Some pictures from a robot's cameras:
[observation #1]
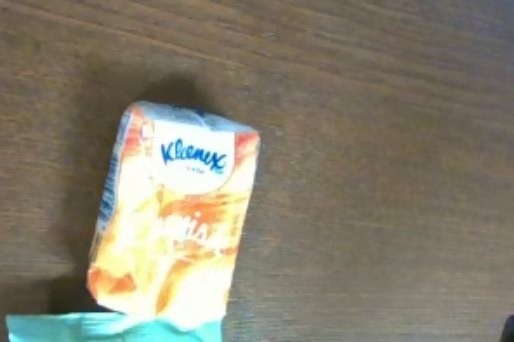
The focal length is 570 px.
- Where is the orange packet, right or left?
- left
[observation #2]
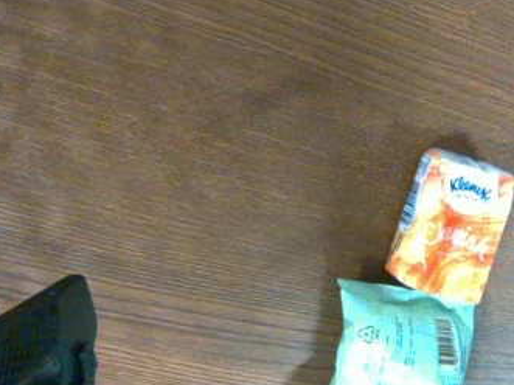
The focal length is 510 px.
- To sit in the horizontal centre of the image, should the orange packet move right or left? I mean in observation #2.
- left
